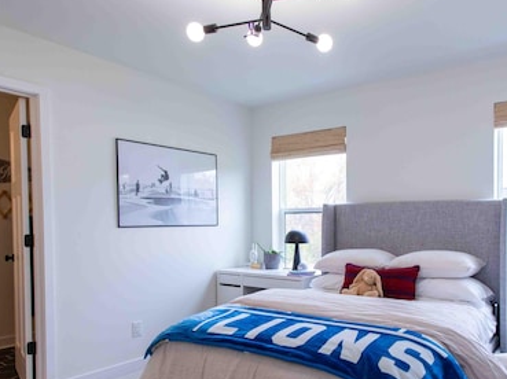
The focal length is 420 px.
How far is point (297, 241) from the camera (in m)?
3.914
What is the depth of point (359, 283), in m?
2.958
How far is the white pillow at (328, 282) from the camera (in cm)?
329.1
